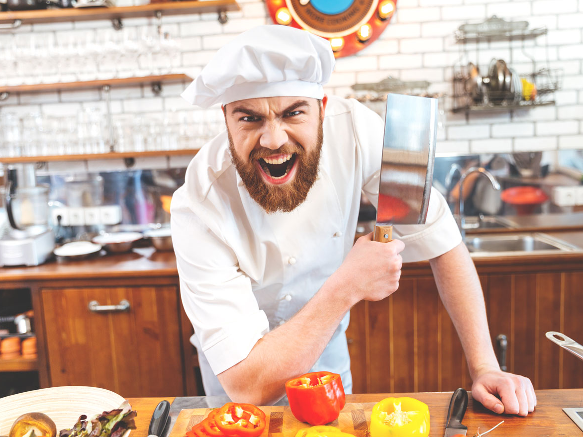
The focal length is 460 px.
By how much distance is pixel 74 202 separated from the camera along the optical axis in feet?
9.80

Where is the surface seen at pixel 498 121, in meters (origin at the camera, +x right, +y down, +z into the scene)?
(1.28, -0.60, 2.85)

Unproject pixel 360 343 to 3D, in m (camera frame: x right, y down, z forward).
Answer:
(0.34, 0.62, 2.31)

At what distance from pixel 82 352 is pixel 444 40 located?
8.85 ft

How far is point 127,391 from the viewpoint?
2.35 m

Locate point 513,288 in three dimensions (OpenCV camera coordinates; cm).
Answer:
(107, 34, 223)

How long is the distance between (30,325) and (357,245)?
209 cm

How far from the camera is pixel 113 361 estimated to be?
234cm

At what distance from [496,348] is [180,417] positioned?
5.93ft

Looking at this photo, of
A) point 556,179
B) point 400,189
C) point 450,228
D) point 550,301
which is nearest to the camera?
point 400,189

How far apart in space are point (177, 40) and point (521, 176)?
224cm

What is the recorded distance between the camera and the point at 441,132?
286cm

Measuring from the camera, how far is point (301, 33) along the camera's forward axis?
1149mm

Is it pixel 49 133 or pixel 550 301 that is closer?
pixel 550 301

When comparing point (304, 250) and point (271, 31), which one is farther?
point (304, 250)

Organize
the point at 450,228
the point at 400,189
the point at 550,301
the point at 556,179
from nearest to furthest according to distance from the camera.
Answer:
the point at 400,189 < the point at 450,228 < the point at 550,301 < the point at 556,179

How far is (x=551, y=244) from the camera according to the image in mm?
2516

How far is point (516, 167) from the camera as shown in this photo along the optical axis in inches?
111

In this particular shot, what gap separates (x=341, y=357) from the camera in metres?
1.62

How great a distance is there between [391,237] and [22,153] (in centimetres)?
262

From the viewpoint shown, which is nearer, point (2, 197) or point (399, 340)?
point (399, 340)

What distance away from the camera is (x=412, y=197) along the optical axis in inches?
44.4

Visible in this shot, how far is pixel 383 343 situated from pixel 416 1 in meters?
2.01
